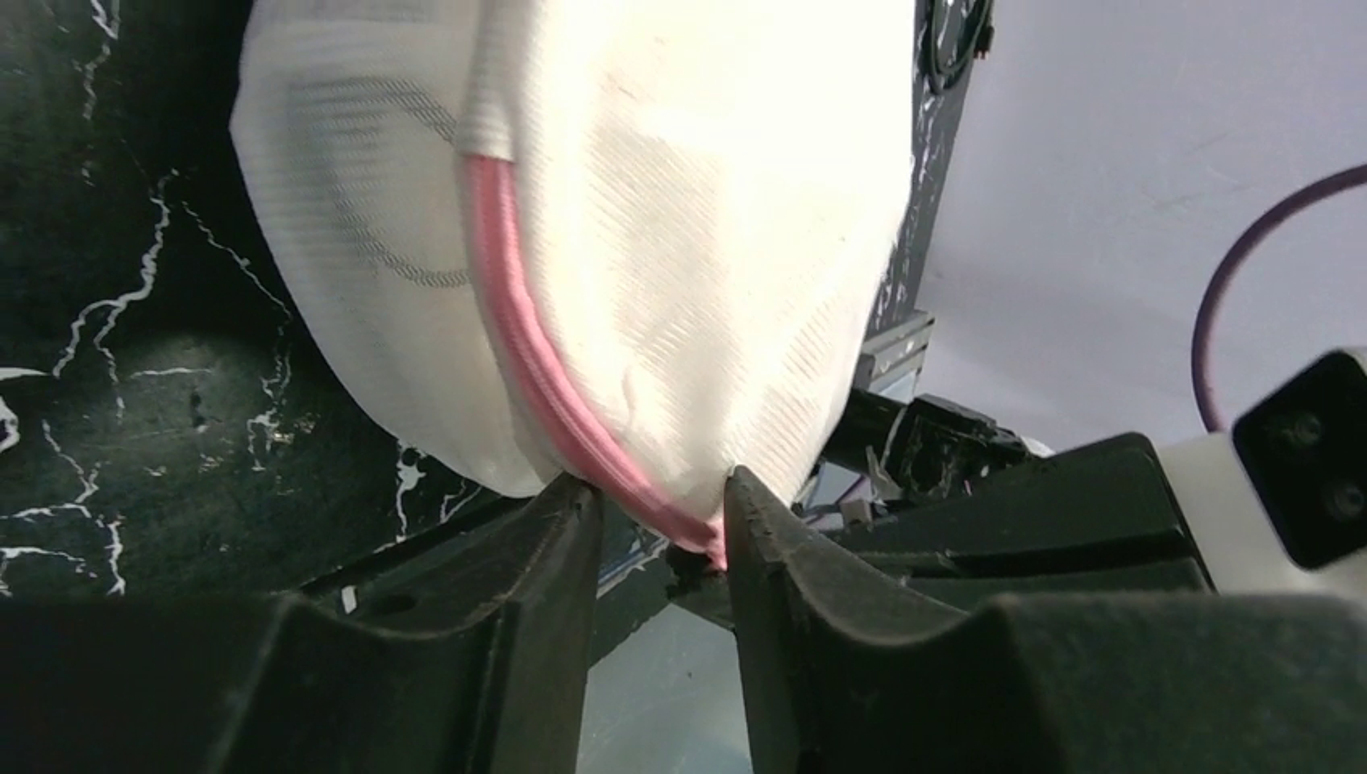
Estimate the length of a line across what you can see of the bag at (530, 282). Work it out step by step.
True size ≈ 13.2 cm
Endpoints: (287, 282), (877, 282)
Apparent size = 877 - 287 = 590 px
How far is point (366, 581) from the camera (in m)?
0.228
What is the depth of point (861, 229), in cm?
16.1
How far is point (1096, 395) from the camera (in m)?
0.682
